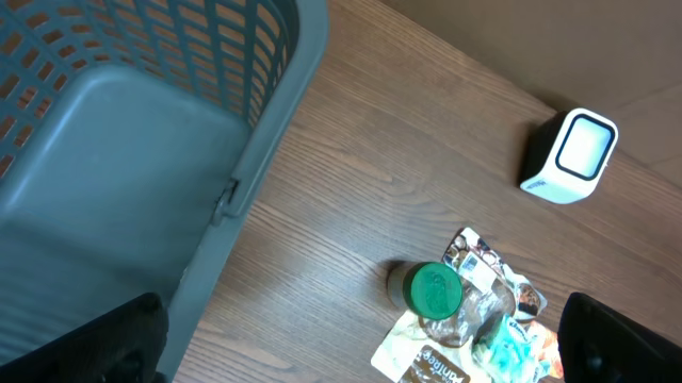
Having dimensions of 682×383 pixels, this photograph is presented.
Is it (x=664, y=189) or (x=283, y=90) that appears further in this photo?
(x=664, y=189)

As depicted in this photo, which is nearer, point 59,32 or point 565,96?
point 59,32

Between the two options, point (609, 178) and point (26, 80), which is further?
point (609, 178)

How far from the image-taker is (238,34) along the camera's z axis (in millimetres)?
326

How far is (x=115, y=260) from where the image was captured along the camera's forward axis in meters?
0.40

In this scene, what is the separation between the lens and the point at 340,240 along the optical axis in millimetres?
474

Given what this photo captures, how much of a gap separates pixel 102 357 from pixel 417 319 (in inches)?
17.76

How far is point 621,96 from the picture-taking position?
51.5cm

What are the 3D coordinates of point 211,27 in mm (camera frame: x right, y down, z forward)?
(-115, -146, 302)

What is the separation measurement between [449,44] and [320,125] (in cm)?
26.6

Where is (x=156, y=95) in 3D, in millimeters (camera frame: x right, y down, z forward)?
(-239, -126, 442)

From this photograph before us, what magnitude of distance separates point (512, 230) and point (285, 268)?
1.140 ft

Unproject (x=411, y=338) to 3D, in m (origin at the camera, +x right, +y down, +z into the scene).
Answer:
(0.093, 0.196, 0.463)

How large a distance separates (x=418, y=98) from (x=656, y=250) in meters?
0.48

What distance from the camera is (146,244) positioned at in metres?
0.41

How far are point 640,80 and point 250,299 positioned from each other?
0.61 metres

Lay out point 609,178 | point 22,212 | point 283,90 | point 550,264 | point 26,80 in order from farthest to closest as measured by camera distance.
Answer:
point 609,178
point 550,264
point 22,212
point 26,80
point 283,90

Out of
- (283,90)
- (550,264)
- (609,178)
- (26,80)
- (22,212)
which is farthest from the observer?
(609,178)

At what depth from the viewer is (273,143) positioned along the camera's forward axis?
20.0 cm

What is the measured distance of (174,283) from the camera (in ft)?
1.34

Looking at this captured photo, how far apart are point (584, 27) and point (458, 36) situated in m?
0.17

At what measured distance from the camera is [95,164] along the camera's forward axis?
41.5cm

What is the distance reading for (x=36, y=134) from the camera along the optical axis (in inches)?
15.68
